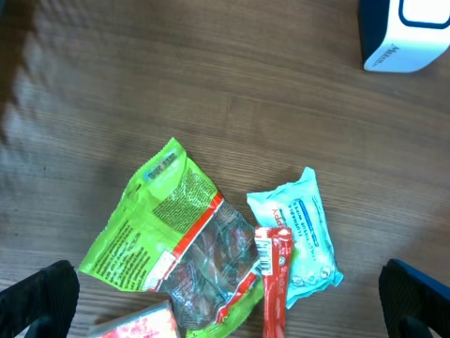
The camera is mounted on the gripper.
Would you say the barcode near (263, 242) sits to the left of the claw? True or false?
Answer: False
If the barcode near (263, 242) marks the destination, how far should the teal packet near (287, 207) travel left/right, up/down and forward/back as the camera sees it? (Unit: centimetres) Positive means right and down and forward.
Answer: [-2.6, 3.0, -2.4]
